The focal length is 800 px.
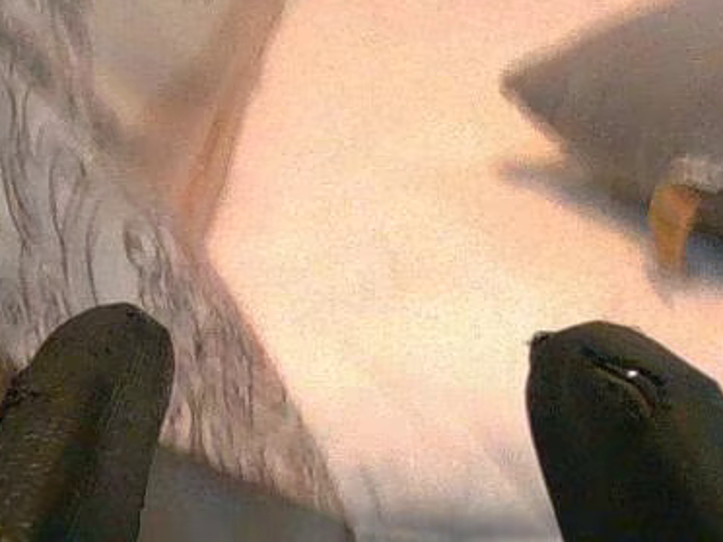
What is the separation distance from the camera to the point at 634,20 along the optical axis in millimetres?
523

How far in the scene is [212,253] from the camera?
55.7 centimetres

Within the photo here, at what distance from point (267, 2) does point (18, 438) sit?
1.01 meters

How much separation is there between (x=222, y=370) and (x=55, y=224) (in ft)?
0.33

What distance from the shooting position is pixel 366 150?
2.233 feet

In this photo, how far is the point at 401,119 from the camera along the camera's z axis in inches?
28.87

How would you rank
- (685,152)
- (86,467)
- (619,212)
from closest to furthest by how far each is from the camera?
(86,467)
(685,152)
(619,212)

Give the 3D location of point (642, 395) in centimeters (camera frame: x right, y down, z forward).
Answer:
(2.7, 1.2, 8.0)

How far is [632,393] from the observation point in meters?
0.08

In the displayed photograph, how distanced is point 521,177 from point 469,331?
7.56 inches

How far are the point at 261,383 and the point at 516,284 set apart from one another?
19.6 cm

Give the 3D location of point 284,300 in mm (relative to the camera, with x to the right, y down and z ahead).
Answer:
(-49, 19, 499)

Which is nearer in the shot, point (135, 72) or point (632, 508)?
point (632, 508)

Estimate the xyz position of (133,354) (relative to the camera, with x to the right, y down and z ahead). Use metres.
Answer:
(-0.026, 0.009, 0.087)

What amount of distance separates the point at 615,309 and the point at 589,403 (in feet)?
1.32

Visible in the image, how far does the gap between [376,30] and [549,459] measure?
0.91 metres

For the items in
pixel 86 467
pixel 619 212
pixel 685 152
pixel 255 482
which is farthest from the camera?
pixel 619 212

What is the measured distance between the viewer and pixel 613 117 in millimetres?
495

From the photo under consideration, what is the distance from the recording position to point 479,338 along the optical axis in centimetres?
45.7

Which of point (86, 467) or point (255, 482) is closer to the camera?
point (86, 467)

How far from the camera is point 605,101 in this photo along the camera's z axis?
504 millimetres

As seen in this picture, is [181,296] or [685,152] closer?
[181,296]

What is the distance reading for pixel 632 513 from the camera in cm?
7.6
